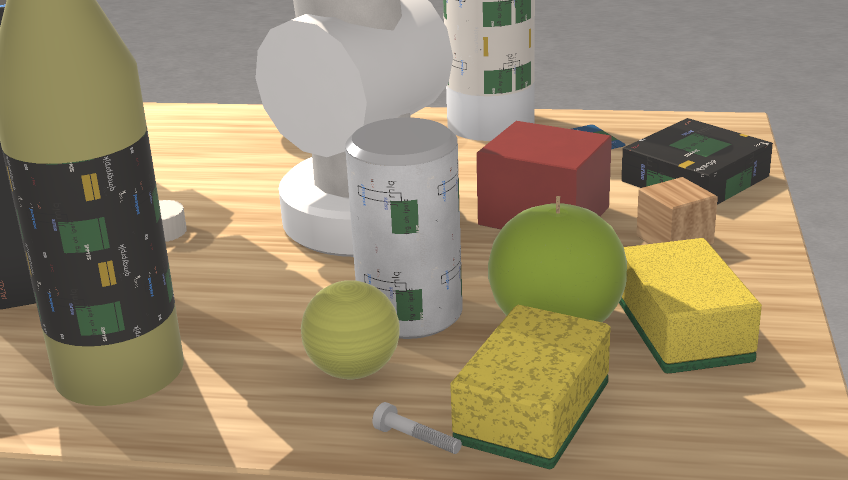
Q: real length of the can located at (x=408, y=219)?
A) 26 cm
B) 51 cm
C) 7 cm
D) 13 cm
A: D)
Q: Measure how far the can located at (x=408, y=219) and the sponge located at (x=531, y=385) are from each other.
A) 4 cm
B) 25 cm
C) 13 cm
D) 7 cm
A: C)
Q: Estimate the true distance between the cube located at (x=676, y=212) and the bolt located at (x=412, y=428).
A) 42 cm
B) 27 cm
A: B)
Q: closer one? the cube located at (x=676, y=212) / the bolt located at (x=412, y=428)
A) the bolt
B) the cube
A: A)
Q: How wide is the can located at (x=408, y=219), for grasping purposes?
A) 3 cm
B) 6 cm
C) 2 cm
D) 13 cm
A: B)
